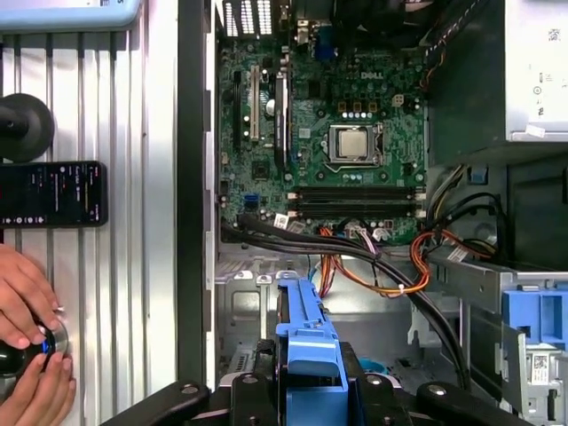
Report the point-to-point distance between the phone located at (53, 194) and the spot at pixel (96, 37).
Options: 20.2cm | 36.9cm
20.2cm
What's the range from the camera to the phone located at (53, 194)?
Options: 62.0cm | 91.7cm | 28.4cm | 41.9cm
41.9cm
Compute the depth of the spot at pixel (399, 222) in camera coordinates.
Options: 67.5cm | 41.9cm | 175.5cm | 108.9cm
41.9cm
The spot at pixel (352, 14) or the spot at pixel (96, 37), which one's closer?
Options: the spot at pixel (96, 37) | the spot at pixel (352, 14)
the spot at pixel (352, 14)
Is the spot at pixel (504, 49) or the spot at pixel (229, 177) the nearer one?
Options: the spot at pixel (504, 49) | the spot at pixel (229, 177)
the spot at pixel (504, 49)
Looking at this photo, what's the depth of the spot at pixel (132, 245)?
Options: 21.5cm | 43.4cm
43.4cm
